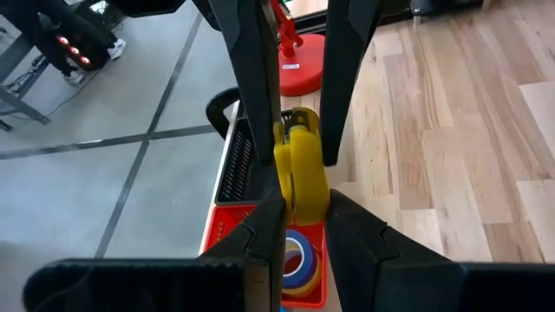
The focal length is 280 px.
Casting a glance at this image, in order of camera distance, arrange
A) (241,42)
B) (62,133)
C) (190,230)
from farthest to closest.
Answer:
(62,133), (190,230), (241,42)

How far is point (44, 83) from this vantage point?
354.5 cm

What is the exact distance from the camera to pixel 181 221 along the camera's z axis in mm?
1554

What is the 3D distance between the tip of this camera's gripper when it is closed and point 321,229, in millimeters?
269

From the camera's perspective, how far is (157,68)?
8.981 ft

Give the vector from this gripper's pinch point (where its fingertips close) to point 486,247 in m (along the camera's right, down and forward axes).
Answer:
(0.213, 0.077, 0.190)

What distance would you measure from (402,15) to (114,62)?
3.47m

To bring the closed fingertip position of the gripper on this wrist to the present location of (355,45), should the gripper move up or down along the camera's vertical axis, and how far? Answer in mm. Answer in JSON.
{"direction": "up", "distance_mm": 52}

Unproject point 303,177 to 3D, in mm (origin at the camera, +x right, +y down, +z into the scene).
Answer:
(8, 6, 87)

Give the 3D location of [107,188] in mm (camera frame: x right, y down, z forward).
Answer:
(-1211, 212, 1961)

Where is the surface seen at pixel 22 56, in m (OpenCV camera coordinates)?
(-2.798, -1.107, 3.029)

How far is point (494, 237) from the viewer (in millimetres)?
303

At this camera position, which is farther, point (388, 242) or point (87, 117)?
point (87, 117)

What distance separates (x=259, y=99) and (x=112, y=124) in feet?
9.17

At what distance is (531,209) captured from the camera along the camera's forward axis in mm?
305

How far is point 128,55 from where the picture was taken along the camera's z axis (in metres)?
3.17

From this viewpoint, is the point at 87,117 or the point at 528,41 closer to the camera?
the point at 528,41

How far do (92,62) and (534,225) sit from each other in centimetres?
398.5

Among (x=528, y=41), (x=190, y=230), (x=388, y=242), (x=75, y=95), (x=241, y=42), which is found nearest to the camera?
(x=388, y=242)

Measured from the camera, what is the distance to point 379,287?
57 millimetres

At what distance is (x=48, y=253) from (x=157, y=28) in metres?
2.63

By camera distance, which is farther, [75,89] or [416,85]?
[75,89]

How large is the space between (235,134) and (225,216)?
5.25 inches

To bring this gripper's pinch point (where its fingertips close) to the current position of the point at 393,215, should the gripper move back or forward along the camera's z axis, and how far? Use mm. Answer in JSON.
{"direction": "forward", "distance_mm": 241}

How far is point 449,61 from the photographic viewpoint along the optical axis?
455 millimetres

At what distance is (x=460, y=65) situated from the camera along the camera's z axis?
44.5cm
